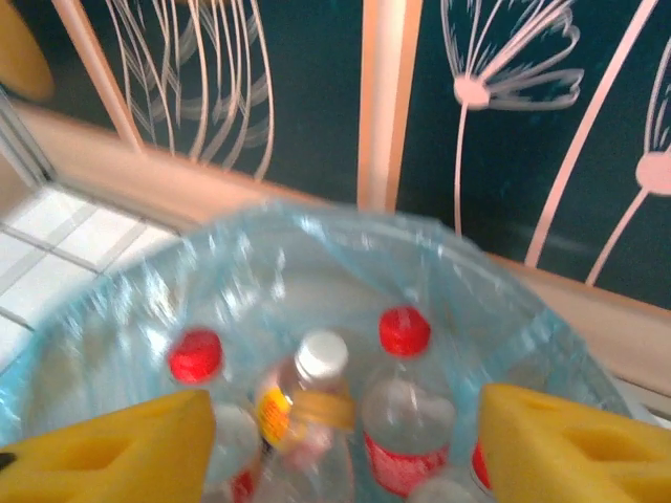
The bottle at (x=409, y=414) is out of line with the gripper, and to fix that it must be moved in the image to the left.
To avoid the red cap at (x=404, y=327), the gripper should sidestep left.
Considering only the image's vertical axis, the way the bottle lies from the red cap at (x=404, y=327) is down.
